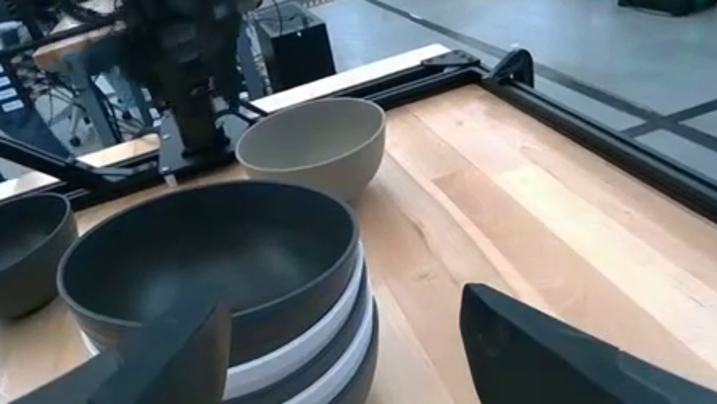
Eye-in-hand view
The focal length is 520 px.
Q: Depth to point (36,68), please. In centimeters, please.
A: 170.4 centimeters.
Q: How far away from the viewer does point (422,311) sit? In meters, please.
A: 0.391 meters.
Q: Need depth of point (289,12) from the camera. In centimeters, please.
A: 245.1 centimeters.
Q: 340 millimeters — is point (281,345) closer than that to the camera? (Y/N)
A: Y.
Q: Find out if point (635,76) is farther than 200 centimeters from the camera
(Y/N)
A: Y.
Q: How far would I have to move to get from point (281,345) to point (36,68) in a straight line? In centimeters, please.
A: 190.9 centimeters.
